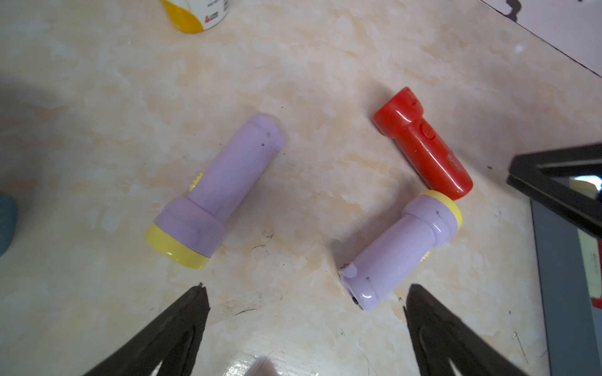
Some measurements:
**Question:** Roughly how far is the surface at (410, 252) from the surface at (463, 256) in the actual scene?
**Answer:** 0.104 m

**Question:** How far from the camera would you say the surface at (463, 256) is?
**Answer:** 0.234 m

**Question:** Find the distance between the surface at (58, 41) and the surface at (161, 159).
**Answer:** 0.133 m

**Question:** Please tell me whether the surface at (161, 159) or the surface at (211, 75) is farther from the camera.
**Answer:** the surface at (211, 75)

**Question:** Depth to the surface at (88, 30), please.
**Answer:** 0.191 m

**Question:** does the camera sit more than 0.12 m from the surface at (412, 239)
Yes or no?
**Answer:** yes

